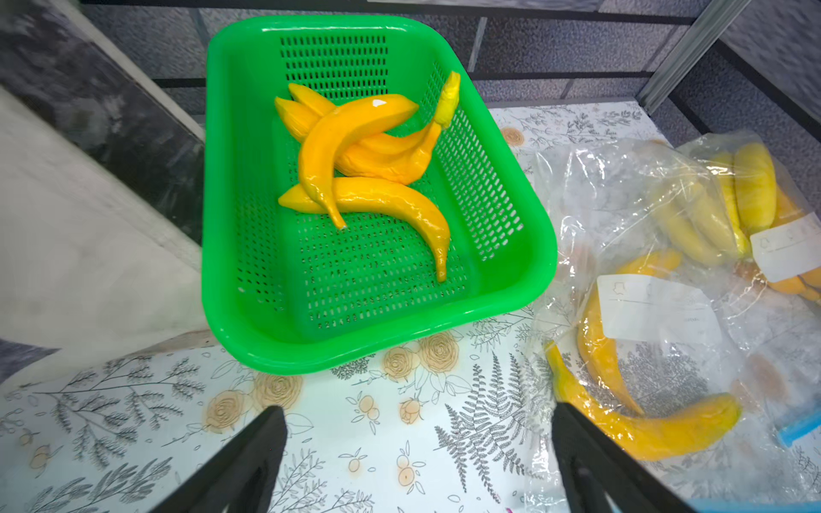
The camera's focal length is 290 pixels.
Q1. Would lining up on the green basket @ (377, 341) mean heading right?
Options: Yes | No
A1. No

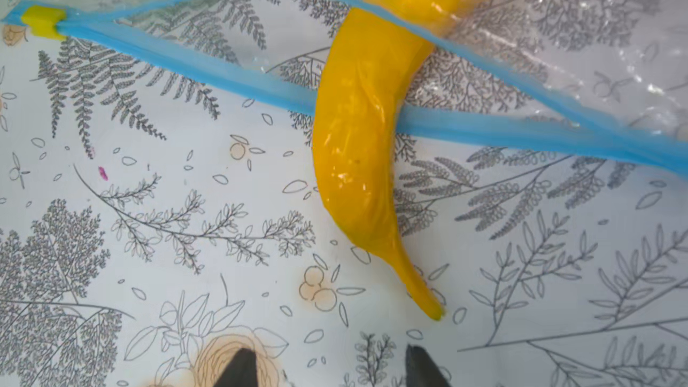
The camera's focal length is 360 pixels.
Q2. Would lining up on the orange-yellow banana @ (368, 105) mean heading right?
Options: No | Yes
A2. Yes

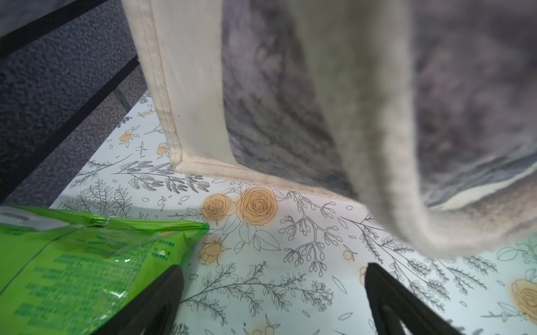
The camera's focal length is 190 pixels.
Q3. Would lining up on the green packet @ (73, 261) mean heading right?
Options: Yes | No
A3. No

